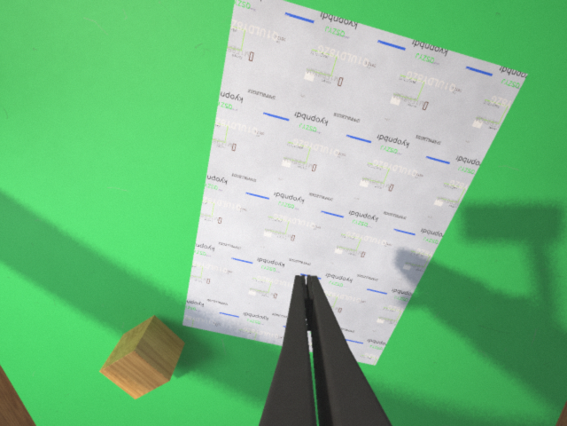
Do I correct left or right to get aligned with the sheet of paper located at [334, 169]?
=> right
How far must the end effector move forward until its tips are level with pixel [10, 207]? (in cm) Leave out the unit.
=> 14.5
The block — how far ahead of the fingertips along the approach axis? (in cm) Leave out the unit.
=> 9.9
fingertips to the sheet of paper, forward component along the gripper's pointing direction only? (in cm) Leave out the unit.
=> 14.0
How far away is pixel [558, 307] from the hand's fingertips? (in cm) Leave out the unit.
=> 31.7
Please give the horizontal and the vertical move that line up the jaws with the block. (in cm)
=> 13.4 left, then 15.0 down
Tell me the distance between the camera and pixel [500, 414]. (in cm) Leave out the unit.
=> 36.4
